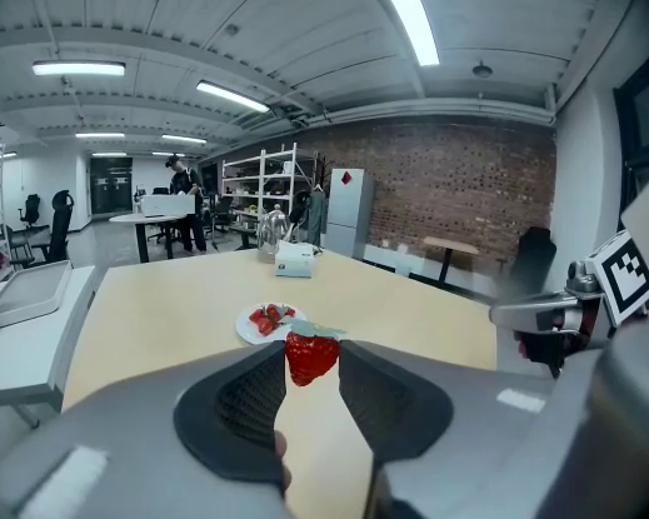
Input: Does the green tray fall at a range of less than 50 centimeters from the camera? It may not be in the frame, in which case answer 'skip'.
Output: skip
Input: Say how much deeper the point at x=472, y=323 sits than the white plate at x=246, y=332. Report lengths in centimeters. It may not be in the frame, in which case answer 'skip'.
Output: 11 centimeters
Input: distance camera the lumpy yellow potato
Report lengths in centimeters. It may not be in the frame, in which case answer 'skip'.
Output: skip
